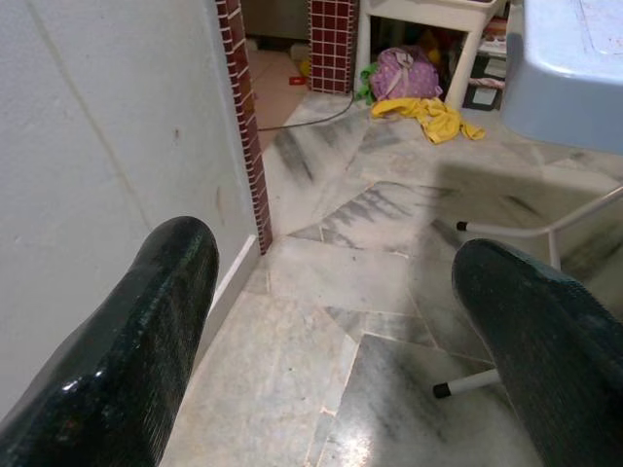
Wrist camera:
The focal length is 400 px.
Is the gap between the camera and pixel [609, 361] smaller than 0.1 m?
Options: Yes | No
Yes
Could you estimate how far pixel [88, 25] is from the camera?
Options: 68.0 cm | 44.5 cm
44.5 cm
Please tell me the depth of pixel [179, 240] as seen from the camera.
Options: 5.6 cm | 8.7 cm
8.7 cm
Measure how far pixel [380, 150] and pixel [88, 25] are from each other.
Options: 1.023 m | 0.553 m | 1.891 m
1.023 m
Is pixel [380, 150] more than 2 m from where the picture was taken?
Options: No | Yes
No
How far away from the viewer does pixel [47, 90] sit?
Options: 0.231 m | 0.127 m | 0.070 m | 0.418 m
0.418 m
